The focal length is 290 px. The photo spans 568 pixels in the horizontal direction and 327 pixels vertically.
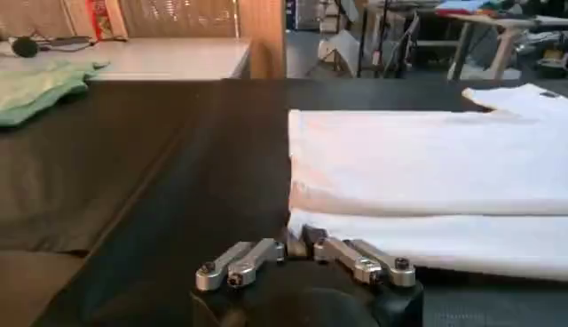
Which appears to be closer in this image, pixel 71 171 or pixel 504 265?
pixel 504 265

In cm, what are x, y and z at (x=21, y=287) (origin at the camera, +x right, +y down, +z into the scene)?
(-22.6, 10.7, 25.3)

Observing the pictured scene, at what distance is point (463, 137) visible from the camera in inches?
17.08

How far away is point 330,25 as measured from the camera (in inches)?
188.04

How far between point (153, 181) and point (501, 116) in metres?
0.559

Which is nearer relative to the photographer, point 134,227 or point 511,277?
point 511,277

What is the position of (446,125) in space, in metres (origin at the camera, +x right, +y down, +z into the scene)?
(0.265, -0.061, 0.467)

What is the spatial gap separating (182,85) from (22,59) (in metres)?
0.709

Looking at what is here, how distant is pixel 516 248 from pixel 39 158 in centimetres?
59.6

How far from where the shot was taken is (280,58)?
1.138 meters

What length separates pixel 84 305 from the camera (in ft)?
0.766

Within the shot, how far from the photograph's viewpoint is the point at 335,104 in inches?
22.17

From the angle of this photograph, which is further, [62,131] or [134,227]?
[62,131]

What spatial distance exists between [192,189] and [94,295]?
0.477 feet

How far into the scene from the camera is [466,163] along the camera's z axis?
14.50 inches

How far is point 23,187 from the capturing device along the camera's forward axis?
37.4 centimetres

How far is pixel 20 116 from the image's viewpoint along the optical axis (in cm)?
54.8

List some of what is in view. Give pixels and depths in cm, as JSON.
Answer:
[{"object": "T-shirt", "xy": [426, 159], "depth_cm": 38.2}]
